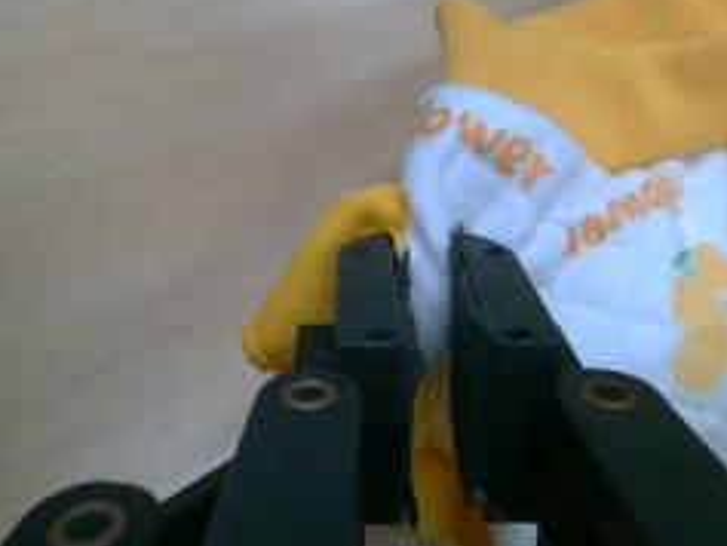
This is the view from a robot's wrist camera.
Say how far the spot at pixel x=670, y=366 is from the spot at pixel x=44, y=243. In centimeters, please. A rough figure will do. Roughly 13cm.
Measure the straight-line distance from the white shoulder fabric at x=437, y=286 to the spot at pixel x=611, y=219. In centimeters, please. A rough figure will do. Estimated: 4cm.
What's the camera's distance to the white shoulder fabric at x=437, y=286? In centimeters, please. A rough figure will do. I'd say 9cm.
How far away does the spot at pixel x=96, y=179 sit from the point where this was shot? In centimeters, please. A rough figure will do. I'd say 15cm.
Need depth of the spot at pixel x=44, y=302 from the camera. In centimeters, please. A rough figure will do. The depth is 14cm.
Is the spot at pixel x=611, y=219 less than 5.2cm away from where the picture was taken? no
